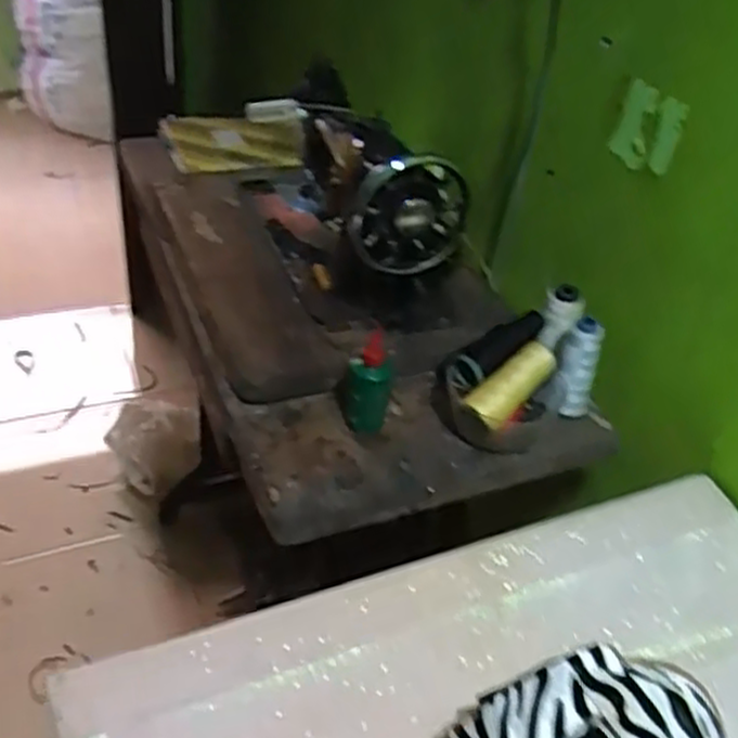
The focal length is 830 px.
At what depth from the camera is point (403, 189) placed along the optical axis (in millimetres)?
839

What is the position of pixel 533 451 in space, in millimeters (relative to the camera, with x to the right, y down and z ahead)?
(170, 85, 854)

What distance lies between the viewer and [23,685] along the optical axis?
1.405 meters

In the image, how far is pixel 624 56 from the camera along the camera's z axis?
0.839m

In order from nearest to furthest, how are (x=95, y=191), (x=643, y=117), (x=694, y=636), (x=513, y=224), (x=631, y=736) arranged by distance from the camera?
(x=631, y=736) → (x=694, y=636) → (x=643, y=117) → (x=513, y=224) → (x=95, y=191)

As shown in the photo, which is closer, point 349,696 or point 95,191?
point 349,696

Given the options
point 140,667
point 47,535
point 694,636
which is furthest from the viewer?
point 47,535

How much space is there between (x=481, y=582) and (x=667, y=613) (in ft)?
0.512

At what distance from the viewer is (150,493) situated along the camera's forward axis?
1.738m

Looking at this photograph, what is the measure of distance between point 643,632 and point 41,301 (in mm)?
2343

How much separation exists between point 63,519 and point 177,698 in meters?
1.204

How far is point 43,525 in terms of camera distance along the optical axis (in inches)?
66.99

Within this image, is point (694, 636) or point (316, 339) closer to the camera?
point (694, 636)

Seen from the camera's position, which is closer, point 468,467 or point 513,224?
point 468,467

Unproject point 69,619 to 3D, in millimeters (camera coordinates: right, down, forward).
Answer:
(-526, 440, 1517)

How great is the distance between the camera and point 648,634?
0.672m

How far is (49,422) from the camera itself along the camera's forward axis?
1969mm

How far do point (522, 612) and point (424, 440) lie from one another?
248 mm

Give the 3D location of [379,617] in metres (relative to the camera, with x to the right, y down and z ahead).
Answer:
(0.009, 0.202, 0.687)

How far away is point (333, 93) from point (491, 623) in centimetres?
64.9

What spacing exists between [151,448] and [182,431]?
7.1 cm

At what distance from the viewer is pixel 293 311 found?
1007 mm

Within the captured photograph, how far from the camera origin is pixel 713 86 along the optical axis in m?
0.819
